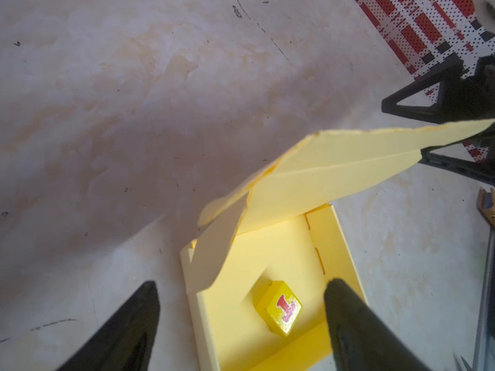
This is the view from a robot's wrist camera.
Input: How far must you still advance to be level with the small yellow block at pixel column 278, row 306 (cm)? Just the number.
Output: 7.1
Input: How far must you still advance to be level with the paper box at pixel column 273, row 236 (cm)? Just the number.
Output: 13.0
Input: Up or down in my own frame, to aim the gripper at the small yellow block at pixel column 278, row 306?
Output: down
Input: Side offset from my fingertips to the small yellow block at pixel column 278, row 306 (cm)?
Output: 3.1 to the right
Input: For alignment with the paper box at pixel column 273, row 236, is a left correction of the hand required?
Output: nope
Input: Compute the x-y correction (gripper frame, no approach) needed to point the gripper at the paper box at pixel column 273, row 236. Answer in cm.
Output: 3.3 to the right / 9.5 down
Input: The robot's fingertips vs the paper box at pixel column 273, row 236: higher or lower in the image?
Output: lower
